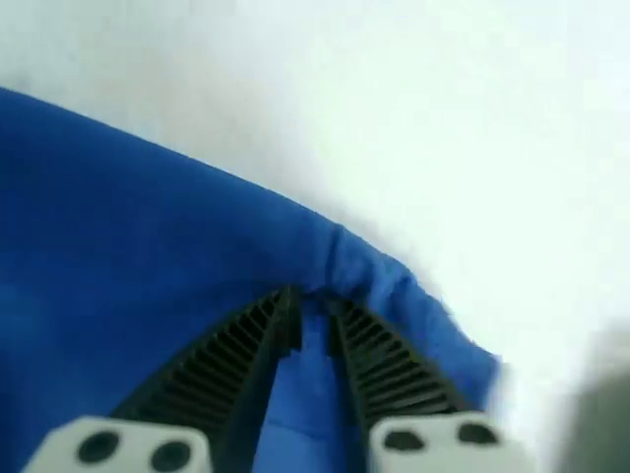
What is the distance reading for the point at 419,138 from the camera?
0.480 feet

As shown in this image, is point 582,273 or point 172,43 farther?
point 582,273

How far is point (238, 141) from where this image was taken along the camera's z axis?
0.137 meters

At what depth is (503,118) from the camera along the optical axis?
0.495 ft

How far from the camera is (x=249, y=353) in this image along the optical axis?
0.100 m

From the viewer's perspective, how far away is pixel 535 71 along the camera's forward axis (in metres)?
0.152

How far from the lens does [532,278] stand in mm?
155

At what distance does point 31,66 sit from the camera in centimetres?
12.6

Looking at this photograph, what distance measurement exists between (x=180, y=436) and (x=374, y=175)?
9.8 cm

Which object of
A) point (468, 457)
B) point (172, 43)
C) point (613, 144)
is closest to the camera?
point (468, 457)

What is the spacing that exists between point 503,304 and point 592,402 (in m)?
0.051

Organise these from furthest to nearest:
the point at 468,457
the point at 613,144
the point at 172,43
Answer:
the point at 613,144 → the point at 172,43 → the point at 468,457

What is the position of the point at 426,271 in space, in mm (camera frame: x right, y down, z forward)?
(34, 12, 149)

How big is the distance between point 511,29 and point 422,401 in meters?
0.128

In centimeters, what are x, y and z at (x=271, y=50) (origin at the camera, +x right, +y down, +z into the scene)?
(-1.6, -5.7, 13.8)

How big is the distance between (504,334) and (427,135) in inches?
2.89

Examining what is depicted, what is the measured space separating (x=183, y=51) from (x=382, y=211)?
78 millimetres

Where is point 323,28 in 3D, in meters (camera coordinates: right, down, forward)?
(0.000, -0.066, 0.140)

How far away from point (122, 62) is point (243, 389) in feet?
0.332

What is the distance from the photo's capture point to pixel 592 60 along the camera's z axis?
0.509 feet

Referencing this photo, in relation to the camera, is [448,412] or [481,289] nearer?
[448,412]

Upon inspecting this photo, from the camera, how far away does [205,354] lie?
96 mm

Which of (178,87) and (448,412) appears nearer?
(448,412)
